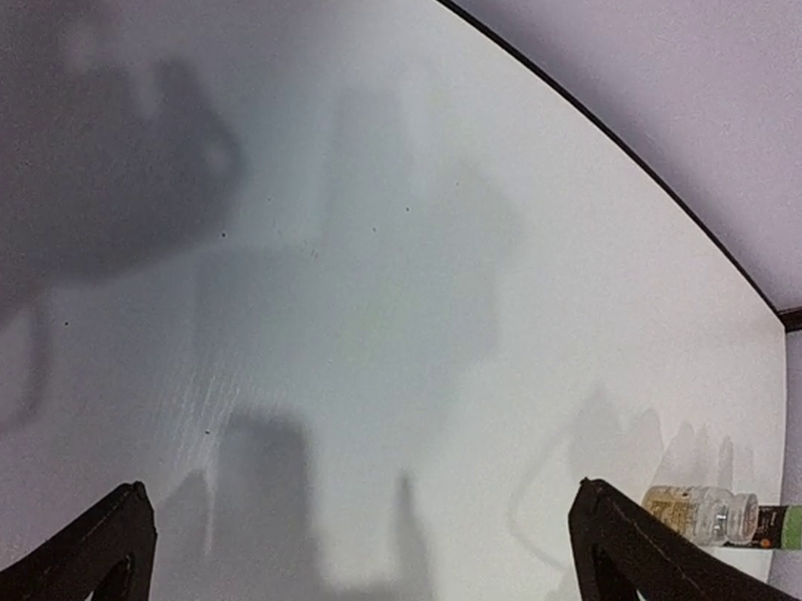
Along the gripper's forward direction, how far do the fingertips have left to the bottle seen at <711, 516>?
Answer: About 107 mm, forward only.
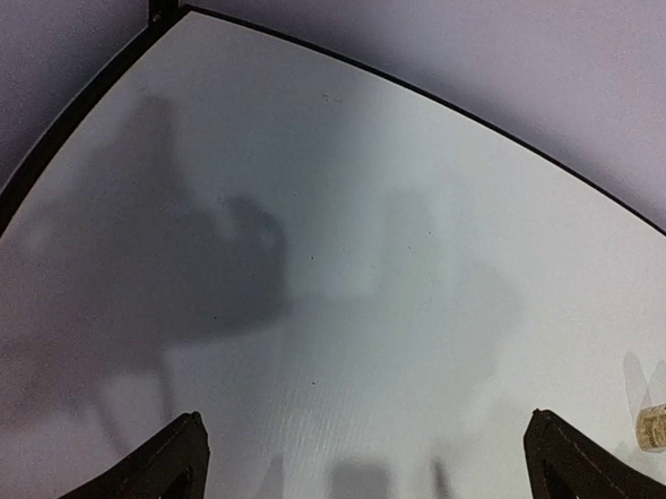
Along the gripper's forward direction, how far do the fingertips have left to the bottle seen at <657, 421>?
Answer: About 118 mm, forward only.
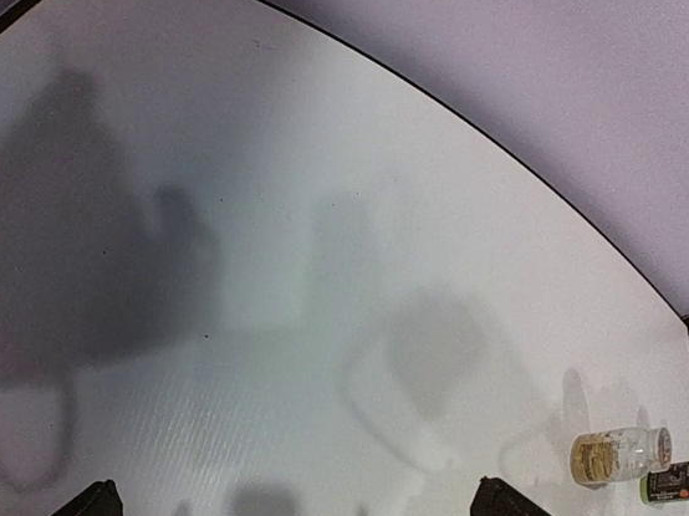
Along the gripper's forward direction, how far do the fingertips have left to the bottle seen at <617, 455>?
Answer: About 127 mm, forward only.
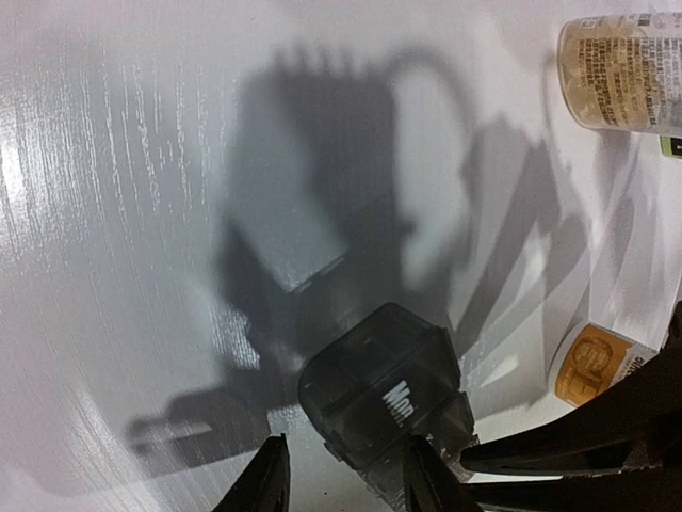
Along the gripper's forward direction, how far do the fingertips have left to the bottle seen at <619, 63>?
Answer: About 44 mm, forward only.
